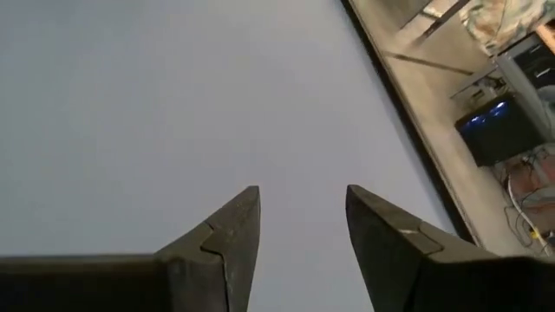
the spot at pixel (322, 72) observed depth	0.43 m
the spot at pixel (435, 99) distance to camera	2.68 m
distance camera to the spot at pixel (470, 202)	2.12 m
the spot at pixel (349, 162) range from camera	0.36 m
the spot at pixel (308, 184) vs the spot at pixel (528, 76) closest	the spot at pixel (308, 184)
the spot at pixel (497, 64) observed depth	2.59 m
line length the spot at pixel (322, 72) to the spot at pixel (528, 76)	2.90 m
